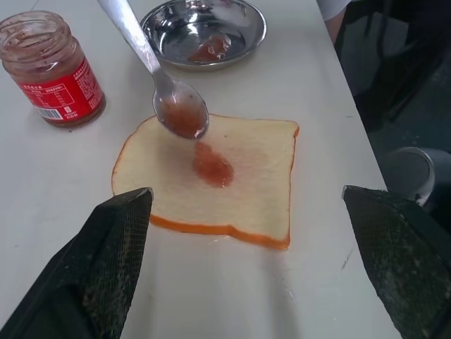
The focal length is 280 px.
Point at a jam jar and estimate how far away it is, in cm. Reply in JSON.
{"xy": [43, 56], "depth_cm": 19.6}
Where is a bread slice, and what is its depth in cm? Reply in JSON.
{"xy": [248, 210], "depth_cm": 19.4}
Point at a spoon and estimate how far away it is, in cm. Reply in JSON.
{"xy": [179, 106], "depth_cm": 16.4}
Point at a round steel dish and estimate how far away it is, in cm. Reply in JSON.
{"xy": [180, 25], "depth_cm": 32.5}
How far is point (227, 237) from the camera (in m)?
0.189
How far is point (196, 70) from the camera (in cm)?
28.9
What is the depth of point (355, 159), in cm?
21.9
